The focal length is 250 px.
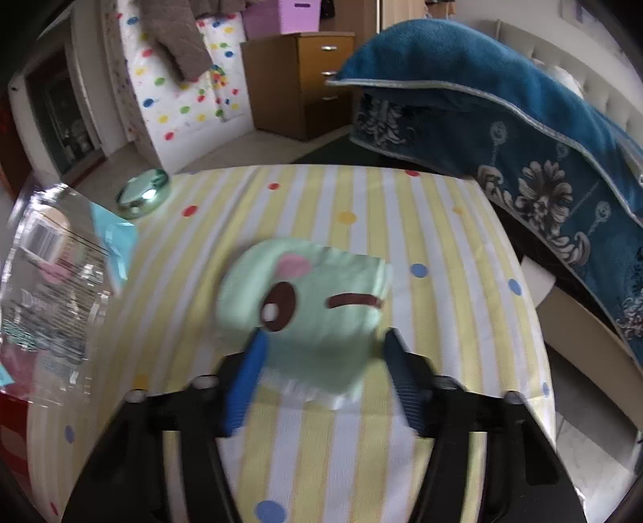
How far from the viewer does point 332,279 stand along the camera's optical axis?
0.135 metres

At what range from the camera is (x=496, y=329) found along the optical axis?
0.123 metres

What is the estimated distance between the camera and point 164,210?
20.0 centimetres

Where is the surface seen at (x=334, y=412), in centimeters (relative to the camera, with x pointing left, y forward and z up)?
(-0.5, 10.3, -6.5)

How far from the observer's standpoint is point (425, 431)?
0.204 feet

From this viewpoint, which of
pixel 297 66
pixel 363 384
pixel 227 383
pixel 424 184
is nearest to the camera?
pixel 227 383

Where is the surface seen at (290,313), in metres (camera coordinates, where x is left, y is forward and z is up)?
(0.017, 0.123, -0.020)

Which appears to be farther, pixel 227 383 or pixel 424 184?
pixel 424 184

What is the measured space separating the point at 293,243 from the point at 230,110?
137.1cm

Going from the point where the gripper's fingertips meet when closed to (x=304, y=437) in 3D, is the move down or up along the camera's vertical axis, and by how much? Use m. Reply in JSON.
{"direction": "down", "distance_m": 0.039}

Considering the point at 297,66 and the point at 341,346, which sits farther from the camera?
the point at 297,66

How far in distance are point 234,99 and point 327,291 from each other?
1432mm

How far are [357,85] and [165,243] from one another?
0.922ft

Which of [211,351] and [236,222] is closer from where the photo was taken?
[211,351]

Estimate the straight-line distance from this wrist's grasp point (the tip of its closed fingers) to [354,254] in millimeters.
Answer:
59

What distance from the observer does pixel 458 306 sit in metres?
0.134

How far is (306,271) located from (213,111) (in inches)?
53.24

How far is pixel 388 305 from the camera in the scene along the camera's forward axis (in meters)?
0.136

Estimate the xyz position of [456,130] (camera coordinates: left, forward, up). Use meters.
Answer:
(-0.181, 0.264, 0.196)

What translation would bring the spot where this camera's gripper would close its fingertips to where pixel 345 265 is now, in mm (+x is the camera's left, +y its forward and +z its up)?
(-11, 16, 41)

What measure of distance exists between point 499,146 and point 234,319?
353 mm

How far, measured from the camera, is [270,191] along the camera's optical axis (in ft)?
0.665

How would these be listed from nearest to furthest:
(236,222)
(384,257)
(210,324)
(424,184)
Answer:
1. (210,324)
2. (384,257)
3. (236,222)
4. (424,184)

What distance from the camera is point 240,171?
0.228 m

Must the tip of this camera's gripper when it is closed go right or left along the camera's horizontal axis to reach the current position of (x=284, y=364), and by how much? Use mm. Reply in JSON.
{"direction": "left", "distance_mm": 20}

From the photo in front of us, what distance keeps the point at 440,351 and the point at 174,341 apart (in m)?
0.152

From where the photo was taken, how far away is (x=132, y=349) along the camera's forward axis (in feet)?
0.389
